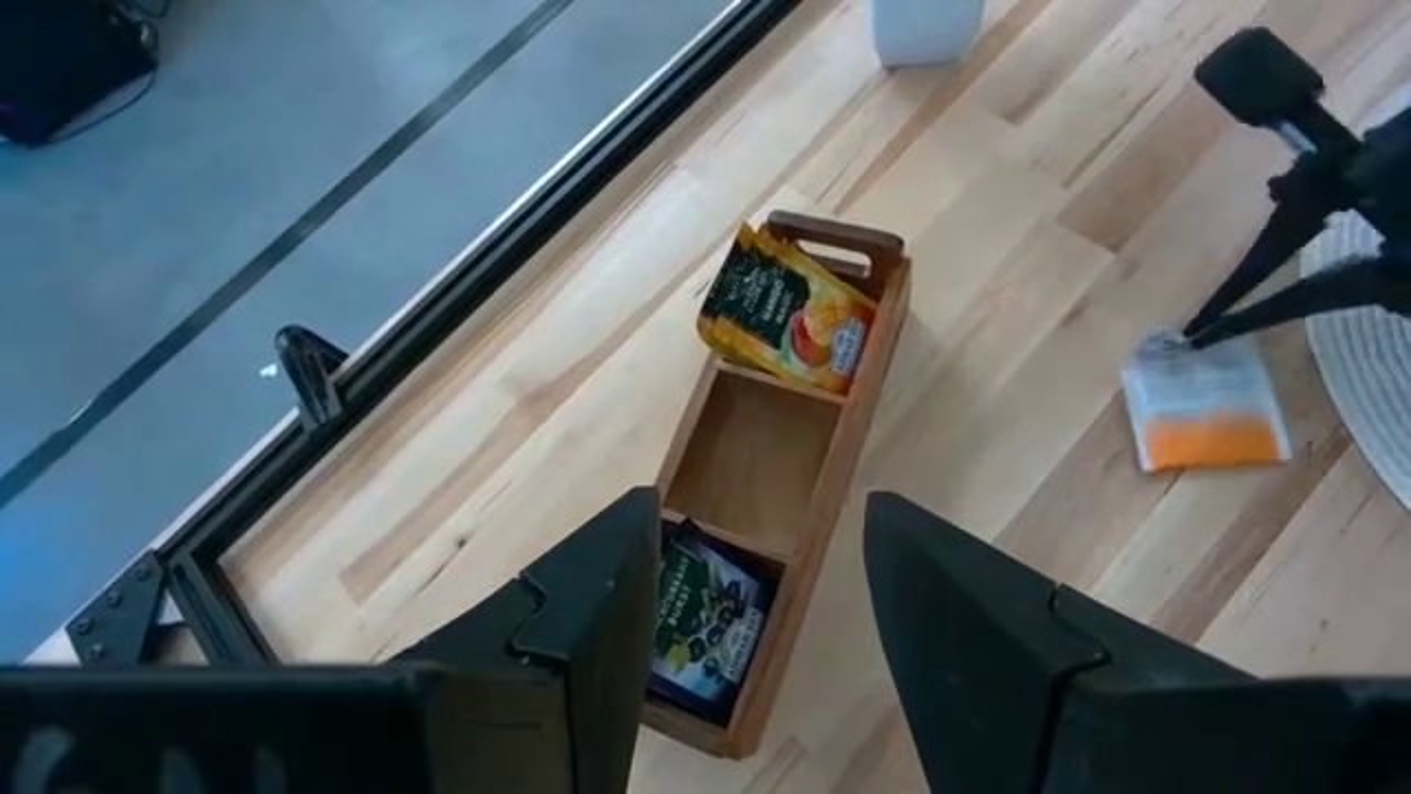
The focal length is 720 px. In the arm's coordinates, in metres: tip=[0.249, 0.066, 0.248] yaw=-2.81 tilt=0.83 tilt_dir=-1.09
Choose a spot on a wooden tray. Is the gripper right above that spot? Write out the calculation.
Wooden tray: at (755, 459)
Going straight down, the gripper lands at: (823, 688)
Error right in the image ~ -0.027 m
Error up in the image ~ 0.111 m
Image right, in the arm's axes = (cos(yaw), sin(yaw)) = (cos(-2.81), sin(-2.81)) = (-0.946, -0.326)
Image up, in the arm's axes = (-sin(yaw), cos(yaw)) = (0.326, -0.946)
Move = error right * image right + error up * image up = -0.027 * (-0.946, -0.326) + 0.111 * (0.326, -0.946) = (0.062, -0.096) m
Goal = tip + move = (0.249, 0.066) + (0.062, -0.096) = (0.311, -0.030) m
Length of the move = sqrt(0.062**2 + (-0.096)**2) = 0.114 m
Lined up (within 0.02 m)? 0.114 >= 0.02, so no
